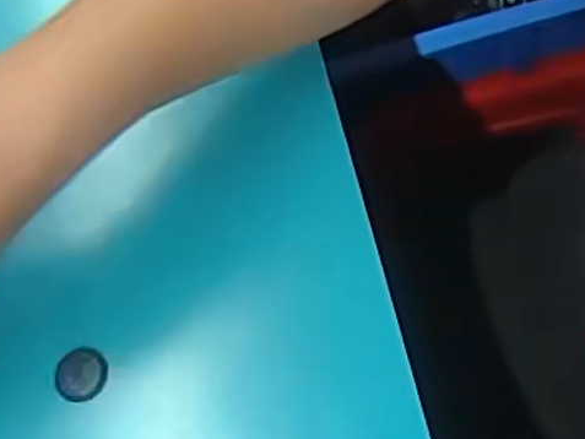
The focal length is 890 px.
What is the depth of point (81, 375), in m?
0.35
